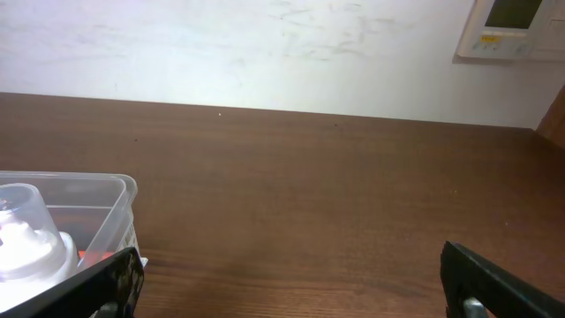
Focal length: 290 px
**Question:** If the end effector travels 21cm straight along where it's pointed, does it stop short of the container at x=86, y=198? Answer yes or no.
**Answer:** No.

**Question:** Measure how far the bottle is from the gripper's fingertips. Answer in a sentence.
**Answer:** The fingertips are 14.3cm from the bottle.

**Question:** lateral offset of the container at x=86, y=198 from the end effector's fingertips. Tell me briefly.
**Answer:** Estimate: 16.8cm left.

